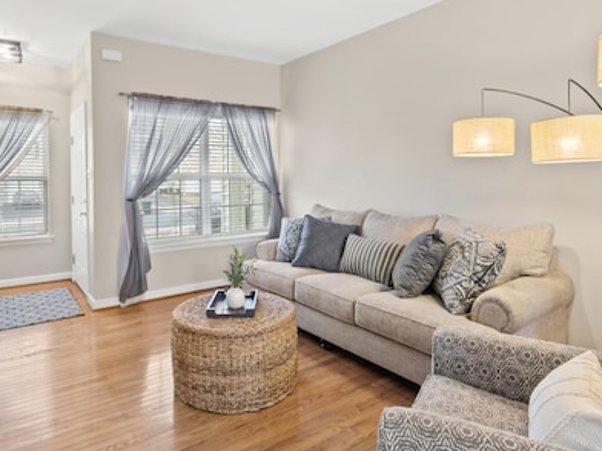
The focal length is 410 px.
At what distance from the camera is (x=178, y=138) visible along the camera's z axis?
4.11 metres

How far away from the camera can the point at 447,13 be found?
318 cm

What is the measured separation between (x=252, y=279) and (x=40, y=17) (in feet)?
9.67

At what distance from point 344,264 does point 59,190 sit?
3.63 metres

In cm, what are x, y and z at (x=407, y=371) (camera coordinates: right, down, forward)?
(61, 85, 257)

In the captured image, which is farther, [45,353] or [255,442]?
[45,353]

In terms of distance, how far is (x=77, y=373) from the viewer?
2672 millimetres

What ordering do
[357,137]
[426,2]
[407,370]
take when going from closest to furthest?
[407,370]
[426,2]
[357,137]

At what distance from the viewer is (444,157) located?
3.35 m

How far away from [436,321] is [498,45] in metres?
2.03

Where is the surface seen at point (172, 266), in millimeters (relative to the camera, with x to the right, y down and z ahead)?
(-1402, 420, 4309)

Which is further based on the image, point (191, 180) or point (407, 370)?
point (191, 180)

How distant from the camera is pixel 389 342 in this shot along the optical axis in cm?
266

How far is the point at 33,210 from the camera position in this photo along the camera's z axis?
4.58 metres

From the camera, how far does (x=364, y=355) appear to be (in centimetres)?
282

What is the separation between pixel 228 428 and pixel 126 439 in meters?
0.50

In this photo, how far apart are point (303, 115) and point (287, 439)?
135 inches

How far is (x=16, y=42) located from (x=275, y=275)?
345 cm

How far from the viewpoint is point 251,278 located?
3.77 m

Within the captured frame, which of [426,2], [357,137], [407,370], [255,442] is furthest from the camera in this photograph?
[357,137]

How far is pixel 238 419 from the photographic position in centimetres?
228

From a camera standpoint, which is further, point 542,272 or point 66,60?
point 66,60

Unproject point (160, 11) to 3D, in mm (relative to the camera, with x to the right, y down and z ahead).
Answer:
(-1186, -1798, 3135)
